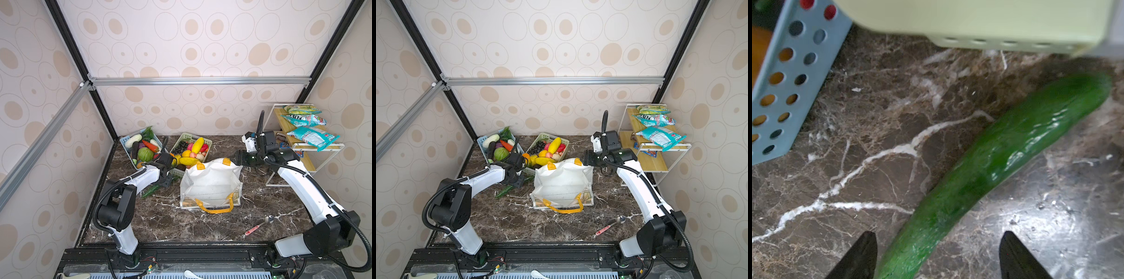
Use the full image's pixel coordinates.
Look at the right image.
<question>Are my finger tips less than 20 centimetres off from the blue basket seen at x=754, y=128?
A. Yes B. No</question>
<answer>A. Yes</answer>
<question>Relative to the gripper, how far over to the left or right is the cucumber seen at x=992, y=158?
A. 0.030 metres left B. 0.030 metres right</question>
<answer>B. 0.030 metres right</answer>
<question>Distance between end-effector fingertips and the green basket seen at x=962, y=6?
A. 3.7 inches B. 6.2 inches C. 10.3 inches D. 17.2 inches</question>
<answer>A. 3.7 inches</answer>
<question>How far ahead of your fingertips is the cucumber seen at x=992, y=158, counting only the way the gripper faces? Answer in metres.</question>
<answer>0.024 metres</answer>
